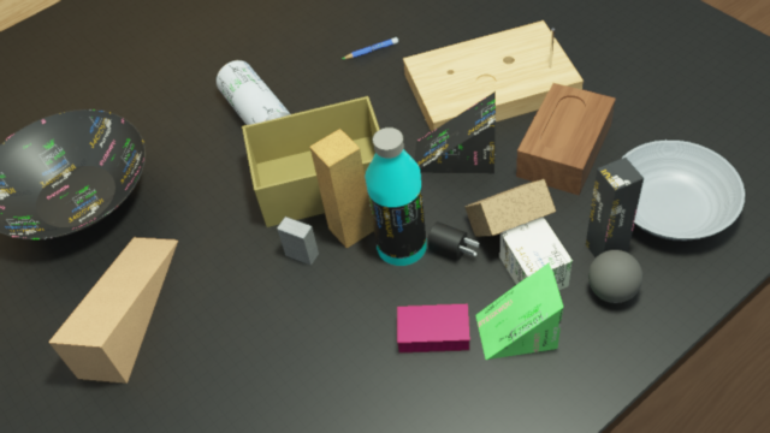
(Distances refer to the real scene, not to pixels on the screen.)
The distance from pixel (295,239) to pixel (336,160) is 123mm.
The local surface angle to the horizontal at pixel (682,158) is 51°.
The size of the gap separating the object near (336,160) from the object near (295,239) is 30mm.
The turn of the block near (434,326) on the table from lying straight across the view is 1°.
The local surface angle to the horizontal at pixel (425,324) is 0°.
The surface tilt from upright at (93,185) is 90°.
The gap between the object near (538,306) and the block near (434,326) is 9mm.
